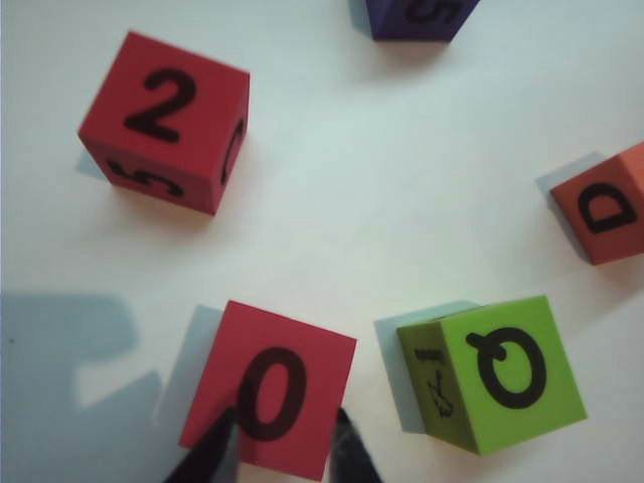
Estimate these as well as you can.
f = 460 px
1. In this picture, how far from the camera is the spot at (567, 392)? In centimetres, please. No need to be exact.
About 18 centimetres.
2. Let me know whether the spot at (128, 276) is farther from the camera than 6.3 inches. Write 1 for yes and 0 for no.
1
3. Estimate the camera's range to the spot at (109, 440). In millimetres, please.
190 millimetres from the camera.
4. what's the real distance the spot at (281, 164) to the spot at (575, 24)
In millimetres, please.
Around 226 millimetres, point to point.
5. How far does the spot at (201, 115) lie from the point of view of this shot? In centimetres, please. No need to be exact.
Roughly 18 centimetres.
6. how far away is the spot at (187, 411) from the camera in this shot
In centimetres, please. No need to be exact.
The camera is 20 centimetres from the spot at (187, 411).
